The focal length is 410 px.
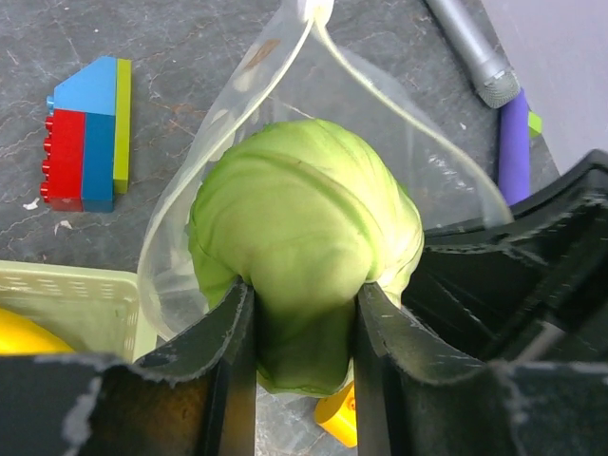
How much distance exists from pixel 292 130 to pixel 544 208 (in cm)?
10.5

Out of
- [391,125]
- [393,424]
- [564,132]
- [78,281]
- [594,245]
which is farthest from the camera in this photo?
[564,132]

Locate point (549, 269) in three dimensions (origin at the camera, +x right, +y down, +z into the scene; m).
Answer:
(0.095, 0.016, 0.155)

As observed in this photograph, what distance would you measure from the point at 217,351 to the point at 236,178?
0.063 m

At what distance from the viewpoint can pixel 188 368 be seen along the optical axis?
0.228 ft

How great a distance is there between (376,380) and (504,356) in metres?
0.108

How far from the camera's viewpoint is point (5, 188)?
286mm

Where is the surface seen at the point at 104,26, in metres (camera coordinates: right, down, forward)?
(-0.166, -0.167, 0.342)

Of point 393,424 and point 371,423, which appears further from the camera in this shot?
point 371,423

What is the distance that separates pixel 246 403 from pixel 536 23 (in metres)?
0.659

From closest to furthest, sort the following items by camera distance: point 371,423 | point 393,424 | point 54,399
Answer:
point 54,399 < point 393,424 < point 371,423

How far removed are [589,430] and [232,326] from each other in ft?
0.247

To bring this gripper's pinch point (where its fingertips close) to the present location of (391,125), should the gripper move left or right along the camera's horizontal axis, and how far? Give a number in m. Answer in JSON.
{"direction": "right", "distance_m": 0.033}

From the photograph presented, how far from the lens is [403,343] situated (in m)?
0.082

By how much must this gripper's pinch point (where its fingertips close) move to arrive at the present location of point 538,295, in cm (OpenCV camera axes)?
(8.8, 0.7, 0.6)

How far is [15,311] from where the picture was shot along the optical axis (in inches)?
10.54

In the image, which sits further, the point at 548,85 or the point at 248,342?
the point at 548,85

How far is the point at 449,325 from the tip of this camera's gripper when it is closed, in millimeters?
86

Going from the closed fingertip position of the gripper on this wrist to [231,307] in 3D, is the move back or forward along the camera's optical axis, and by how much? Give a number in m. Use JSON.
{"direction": "back", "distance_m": 0.043}

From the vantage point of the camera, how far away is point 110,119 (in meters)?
0.295

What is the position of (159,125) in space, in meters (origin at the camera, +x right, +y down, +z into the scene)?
(-0.119, -0.084, 0.341)

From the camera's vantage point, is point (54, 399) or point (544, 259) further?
point (544, 259)

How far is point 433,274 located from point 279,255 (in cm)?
10.1

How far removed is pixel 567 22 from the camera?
53.0cm

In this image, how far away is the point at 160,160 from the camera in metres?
0.335

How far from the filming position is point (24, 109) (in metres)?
0.302

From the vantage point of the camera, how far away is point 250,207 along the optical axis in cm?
12.4
